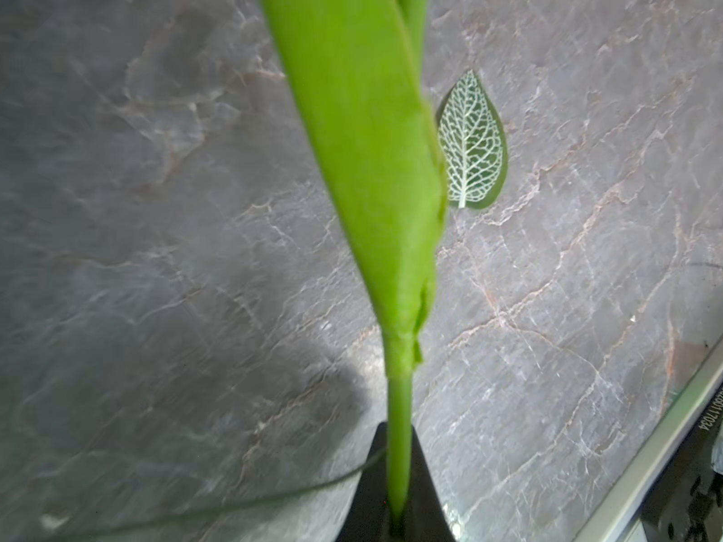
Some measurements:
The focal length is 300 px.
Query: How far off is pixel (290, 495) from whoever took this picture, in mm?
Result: Roughly 104 millimetres from the viewpoint.
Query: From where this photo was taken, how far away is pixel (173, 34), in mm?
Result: Maybe 88 millimetres.
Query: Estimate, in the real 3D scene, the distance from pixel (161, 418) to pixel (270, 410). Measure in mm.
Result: It's about 29 millimetres.
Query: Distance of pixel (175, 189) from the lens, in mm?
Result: 90 millimetres.
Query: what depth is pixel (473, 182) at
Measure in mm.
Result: It's about 123 millimetres away.
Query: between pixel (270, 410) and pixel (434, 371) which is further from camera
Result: Pixel (434, 371).
